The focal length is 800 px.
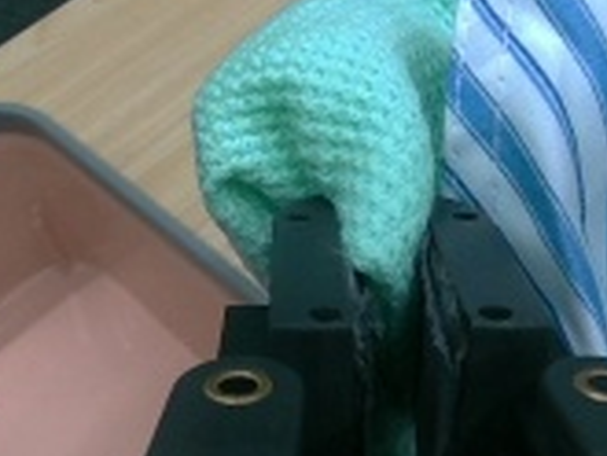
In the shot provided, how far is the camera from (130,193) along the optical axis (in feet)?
0.834

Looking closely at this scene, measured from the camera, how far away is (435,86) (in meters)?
0.114

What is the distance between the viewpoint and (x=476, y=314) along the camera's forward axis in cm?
8.0

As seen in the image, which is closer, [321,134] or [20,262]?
[321,134]

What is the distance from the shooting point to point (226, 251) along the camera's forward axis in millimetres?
346

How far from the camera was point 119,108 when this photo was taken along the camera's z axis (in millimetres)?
414

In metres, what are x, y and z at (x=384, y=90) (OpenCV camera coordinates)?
(0.010, -0.017, 0.100)

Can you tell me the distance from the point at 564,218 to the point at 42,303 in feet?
0.893

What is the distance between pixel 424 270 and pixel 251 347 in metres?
0.024

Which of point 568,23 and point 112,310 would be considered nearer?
point 568,23

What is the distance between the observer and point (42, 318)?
33.4 centimetres

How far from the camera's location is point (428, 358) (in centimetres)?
9.2

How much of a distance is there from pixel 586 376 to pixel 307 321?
0.090 ft

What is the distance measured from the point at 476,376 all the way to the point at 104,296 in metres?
0.277

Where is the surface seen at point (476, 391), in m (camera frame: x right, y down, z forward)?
(0.018, 0.017, 0.080)

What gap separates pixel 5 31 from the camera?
5.232ft

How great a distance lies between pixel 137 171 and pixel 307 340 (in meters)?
0.317

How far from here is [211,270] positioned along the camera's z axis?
23.4 cm

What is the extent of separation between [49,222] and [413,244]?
257mm

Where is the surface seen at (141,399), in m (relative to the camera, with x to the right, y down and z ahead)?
(-0.062, 0.066, 0.306)
